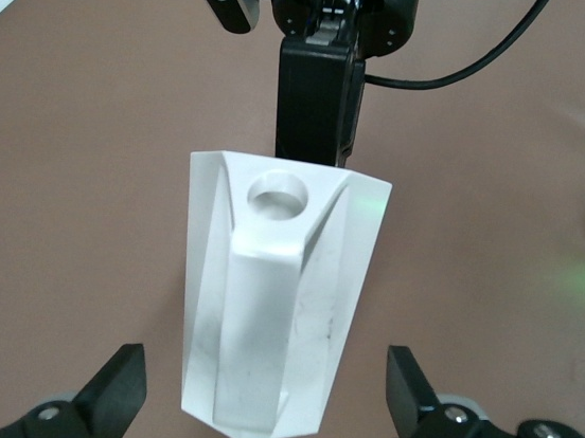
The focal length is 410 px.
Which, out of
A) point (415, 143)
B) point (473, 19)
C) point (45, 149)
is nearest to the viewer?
point (45, 149)

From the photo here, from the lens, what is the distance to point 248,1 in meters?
0.234

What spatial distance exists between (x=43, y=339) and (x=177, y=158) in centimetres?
27.5

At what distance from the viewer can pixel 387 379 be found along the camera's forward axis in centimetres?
15.1

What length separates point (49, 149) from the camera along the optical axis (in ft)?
1.759

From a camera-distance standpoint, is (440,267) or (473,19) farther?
(473,19)

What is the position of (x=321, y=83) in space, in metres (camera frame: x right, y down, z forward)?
(0.015, -0.069, 0.207)

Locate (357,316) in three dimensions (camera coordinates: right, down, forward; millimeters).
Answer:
(87, 131, 549)

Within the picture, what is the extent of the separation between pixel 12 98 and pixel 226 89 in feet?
0.941

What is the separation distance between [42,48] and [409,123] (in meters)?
0.548

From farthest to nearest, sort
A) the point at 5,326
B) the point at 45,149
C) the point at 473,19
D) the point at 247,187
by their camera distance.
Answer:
1. the point at 473,19
2. the point at 45,149
3. the point at 5,326
4. the point at 247,187

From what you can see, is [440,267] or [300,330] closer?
[300,330]

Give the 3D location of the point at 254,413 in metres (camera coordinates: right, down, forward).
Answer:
(-0.017, 0.089, 0.187)

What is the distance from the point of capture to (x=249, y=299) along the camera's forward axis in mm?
168

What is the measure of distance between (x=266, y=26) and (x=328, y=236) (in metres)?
0.561

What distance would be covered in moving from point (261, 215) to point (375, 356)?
1.408 ft

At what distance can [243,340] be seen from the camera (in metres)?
0.176

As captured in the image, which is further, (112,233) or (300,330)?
(112,233)

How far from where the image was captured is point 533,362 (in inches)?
22.65

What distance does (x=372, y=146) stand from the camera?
2.034ft

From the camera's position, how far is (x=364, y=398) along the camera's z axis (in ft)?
1.718

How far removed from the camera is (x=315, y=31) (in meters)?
0.208

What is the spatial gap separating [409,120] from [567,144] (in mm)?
284
